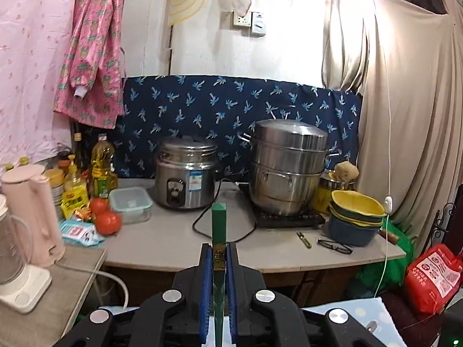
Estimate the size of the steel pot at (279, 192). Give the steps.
Physical size ≈ 23.6 cm
Opposite edges: (250, 186), (312, 196)
Size in pixels = sqrt((312 - 250)^2 + (196 - 186)^2) = 63 px
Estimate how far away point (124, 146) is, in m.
1.11
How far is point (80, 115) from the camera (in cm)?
88.2
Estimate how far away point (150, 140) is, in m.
1.10
